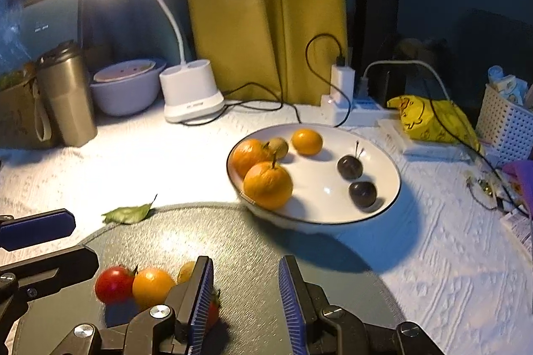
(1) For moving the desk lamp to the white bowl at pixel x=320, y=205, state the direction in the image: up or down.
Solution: down
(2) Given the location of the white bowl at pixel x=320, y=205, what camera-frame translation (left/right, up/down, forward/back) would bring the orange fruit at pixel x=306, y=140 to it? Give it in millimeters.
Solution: right by 0, down by 73, back by 52
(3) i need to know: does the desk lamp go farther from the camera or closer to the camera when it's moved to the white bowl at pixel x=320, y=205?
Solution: closer
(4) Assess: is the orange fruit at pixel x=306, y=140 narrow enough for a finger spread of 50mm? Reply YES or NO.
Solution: YES
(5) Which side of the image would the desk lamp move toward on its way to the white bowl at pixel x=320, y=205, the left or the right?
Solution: right
